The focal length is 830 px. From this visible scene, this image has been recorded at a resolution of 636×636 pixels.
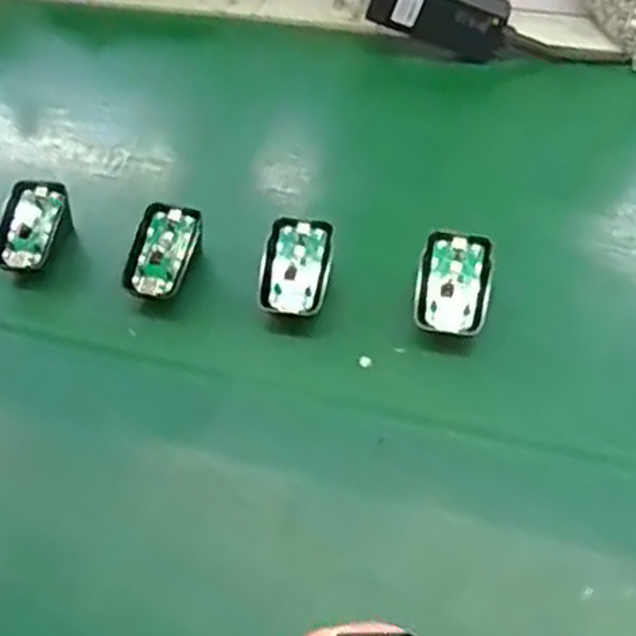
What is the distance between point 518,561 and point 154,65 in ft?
2.401

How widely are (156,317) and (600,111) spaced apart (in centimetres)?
40.7

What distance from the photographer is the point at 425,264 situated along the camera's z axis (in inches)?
21.20

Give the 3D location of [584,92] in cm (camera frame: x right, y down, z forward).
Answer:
(22.5, -19.1, 69.9)

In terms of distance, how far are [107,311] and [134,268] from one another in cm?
4.2

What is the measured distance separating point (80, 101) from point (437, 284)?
62.5 cm

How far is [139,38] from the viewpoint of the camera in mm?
919

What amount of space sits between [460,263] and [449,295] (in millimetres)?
24

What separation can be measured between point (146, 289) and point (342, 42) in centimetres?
39.5

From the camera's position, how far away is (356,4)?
0.789 meters

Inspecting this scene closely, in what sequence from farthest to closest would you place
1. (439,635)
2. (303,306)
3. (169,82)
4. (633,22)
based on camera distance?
1. (169,82)
2. (633,22)
3. (303,306)
4. (439,635)

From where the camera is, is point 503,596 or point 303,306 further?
point 303,306

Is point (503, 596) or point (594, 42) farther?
point (594, 42)

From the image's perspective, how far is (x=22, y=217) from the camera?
58.9 cm

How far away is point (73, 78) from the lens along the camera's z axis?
3.137ft

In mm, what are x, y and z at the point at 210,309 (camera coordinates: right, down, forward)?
(-77, -7, 595)

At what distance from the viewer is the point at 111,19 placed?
0.895 meters

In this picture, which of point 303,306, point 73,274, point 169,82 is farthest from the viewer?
point 169,82

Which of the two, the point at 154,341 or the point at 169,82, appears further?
the point at 169,82

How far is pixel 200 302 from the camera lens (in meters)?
0.600

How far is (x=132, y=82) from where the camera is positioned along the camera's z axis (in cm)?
97.3

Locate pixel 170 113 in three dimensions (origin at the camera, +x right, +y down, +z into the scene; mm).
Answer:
(-181, -251, 1000)

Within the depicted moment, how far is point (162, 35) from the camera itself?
3.012 feet
